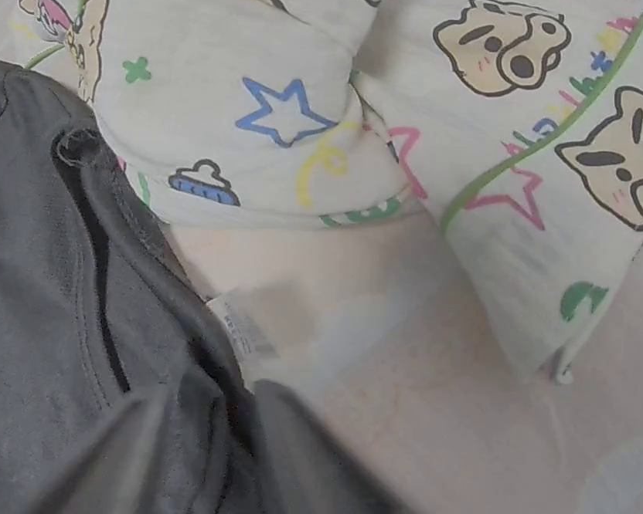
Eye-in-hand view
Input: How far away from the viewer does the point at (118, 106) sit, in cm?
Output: 9.1 centimeters
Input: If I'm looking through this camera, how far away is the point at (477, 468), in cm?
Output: 10.0 centimeters
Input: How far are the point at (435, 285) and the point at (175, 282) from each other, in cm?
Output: 7.5 centimeters
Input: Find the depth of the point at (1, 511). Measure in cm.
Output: 11.3 centimeters
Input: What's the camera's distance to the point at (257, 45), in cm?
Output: 8.9 centimeters
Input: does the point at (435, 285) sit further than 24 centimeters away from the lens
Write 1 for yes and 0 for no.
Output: 0
